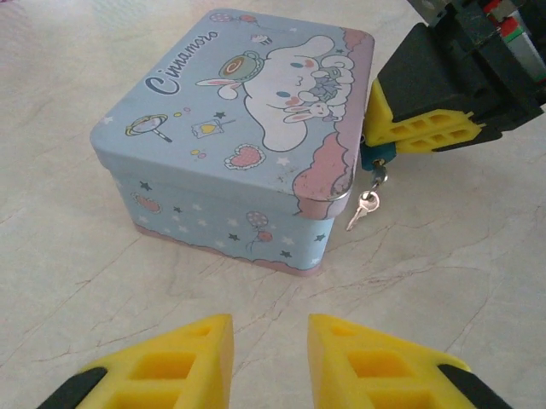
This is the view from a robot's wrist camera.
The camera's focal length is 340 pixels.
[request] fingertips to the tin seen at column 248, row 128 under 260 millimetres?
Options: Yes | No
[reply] Yes
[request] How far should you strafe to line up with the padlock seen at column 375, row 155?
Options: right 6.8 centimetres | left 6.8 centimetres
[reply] right 6.8 centimetres
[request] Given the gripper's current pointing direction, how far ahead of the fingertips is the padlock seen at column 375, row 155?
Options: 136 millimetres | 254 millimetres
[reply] 136 millimetres
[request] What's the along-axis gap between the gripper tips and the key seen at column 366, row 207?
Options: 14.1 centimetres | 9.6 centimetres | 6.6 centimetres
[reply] 14.1 centimetres
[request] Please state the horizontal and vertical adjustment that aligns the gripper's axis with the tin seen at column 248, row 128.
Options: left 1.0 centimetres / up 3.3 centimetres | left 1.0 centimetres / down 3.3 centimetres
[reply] left 1.0 centimetres / up 3.3 centimetres
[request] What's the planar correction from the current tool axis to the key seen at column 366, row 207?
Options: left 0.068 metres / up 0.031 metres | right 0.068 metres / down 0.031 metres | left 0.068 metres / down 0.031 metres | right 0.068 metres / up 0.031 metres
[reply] right 0.068 metres / down 0.031 metres
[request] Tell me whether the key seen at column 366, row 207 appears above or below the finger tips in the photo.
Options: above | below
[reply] above
